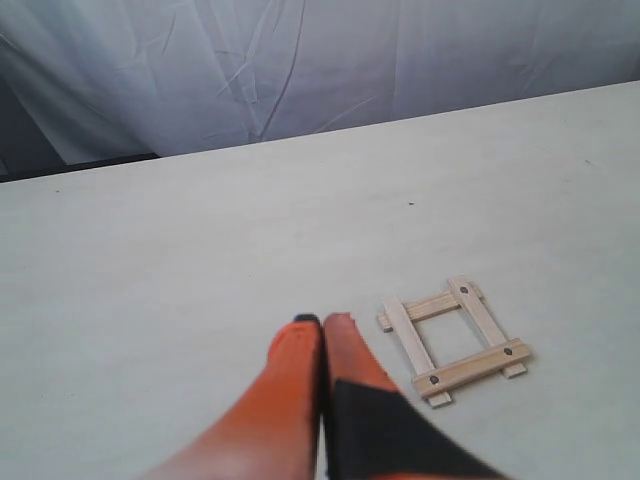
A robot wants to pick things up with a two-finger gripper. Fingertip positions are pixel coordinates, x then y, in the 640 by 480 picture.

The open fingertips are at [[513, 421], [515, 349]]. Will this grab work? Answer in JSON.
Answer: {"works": false, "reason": "finger_hits_object"}

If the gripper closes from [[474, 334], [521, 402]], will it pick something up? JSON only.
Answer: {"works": true}

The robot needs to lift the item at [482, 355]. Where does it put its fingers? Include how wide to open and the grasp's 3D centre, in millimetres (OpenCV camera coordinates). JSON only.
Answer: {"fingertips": [[457, 353], [484, 392]], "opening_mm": 40, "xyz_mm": [134, 136, 436]}

